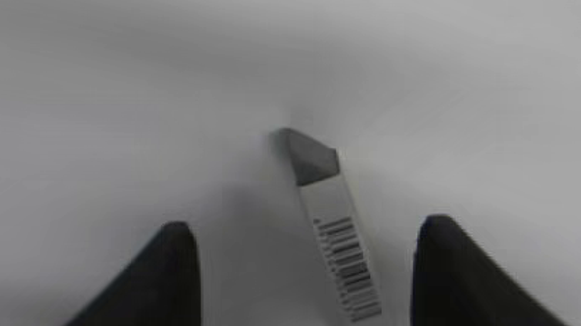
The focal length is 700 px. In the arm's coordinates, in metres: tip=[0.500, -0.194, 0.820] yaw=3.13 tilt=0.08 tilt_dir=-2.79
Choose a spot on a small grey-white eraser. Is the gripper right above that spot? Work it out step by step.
Small grey-white eraser: pixel (339, 252)
Going straight down, the gripper lands at: (297, 202)
Gap right in the picture: about 0.009 m
Gap up in the picture: about -0.012 m
Picture right, in the arm's axes = (cos(yaw), sin(yaw)) = (cos(3.13), sin(3.13)) = (-1.000, 0.012)
Picture up, in the arm's axes = (-sin(yaw), cos(yaw)) = (-0.012, -1.000)
Move = gap right * picture right + gap up * picture up = 0.009 * (-1.000, 0.012) + (-0.012) * (-0.012, -1.000) = (-0.009, 0.012) m
Target = tip + move = (0.500, -0.194) + (-0.009, 0.012) = (0.491, -0.182) m
Distance to move = sqrt((-0.009)^2 + 0.012^2) = 0.015 m
Lined up (within 0.02 m)? 0.015 < 0.02, so yes
